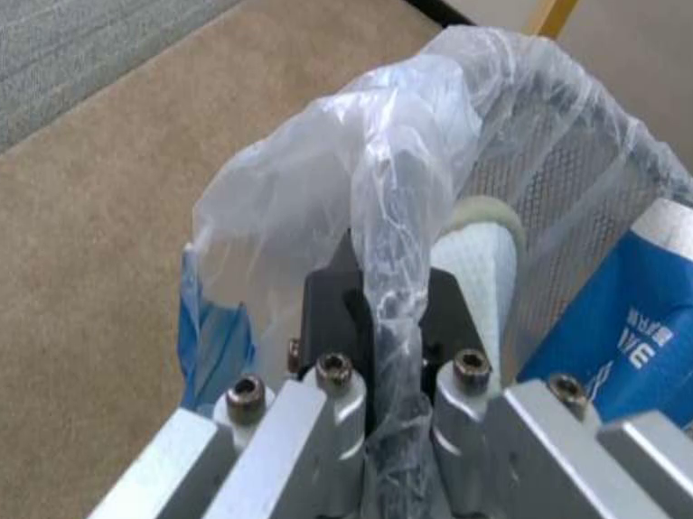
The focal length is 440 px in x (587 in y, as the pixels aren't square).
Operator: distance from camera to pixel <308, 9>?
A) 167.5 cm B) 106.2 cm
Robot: B)
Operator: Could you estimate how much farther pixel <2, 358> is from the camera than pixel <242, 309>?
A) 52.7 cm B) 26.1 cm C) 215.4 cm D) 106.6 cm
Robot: B)
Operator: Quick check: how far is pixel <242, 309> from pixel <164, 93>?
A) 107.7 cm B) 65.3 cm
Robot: B)
